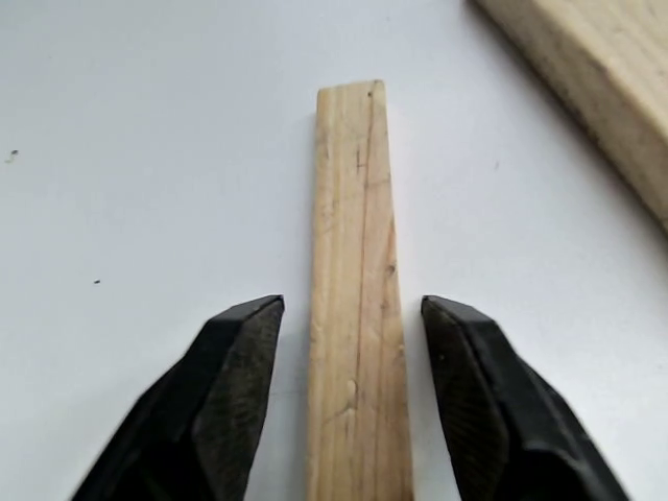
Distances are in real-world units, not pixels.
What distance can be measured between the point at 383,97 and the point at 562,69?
0.07 m

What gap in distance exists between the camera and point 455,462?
0.232 ft

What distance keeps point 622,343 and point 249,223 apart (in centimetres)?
12.9

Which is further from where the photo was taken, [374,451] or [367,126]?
[367,126]

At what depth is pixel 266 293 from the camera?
11.6 cm

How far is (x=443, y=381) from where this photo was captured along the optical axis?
8.1 cm

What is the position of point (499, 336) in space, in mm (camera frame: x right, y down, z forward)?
(33, 13, 67)

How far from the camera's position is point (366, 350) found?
0.296ft

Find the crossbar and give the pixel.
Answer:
(354, 208)

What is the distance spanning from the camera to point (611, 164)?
11.0 centimetres

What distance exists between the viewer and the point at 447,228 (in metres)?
0.11

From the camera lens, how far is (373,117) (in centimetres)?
11.7

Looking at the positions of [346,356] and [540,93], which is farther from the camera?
[540,93]

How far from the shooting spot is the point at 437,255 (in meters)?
0.11

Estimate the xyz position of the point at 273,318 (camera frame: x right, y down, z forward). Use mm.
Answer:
(-20, 13, 91)

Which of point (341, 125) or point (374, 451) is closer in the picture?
point (374, 451)

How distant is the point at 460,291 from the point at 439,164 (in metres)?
0.05

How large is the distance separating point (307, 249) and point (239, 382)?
6.1 cm
